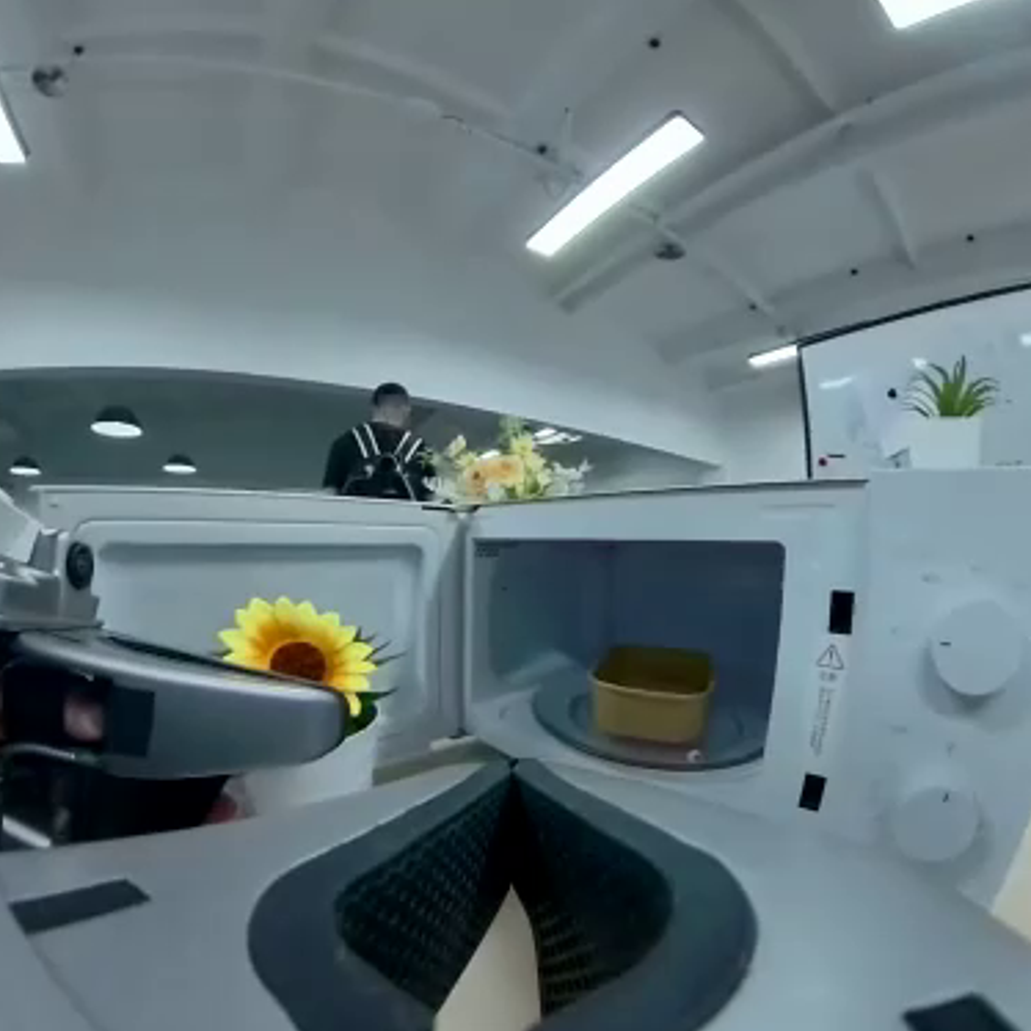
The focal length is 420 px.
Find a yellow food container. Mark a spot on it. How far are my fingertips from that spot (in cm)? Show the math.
Where the fingertips would meet: pixel (487, 755), depth ≈ 10.7 cm
Yellow food container: pixel (629, 704), depth ≈ 33.4 cm
Ahead = object depth - fingertip depth = 33.4 - 10.7 = 22.7 cm
Right of the fingertips ≈ 10.6 cm
Down from the fingertips ≈ 7.0 cm
Distance = √(ahead² + right² + down²) = √(22.7² + 10.6² + 7.0²) = 26.0 cm
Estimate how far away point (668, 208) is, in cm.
245.6
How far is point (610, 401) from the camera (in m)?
4.364
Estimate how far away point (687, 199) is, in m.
2.337
